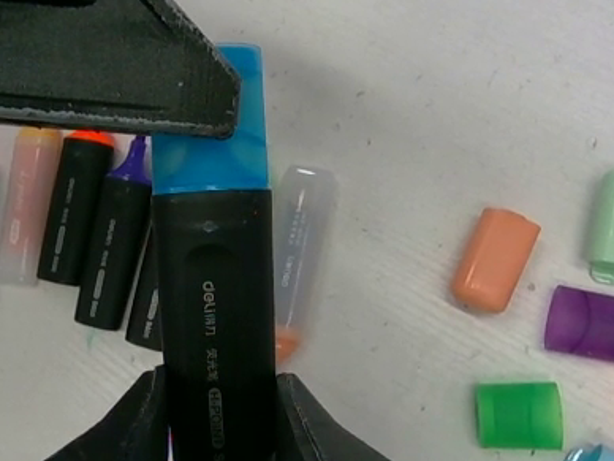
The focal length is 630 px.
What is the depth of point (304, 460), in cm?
9.1
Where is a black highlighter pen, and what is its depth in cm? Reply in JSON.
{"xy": [209, 181], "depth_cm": 13.4}
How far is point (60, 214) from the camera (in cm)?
31.1
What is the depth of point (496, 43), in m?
0.276
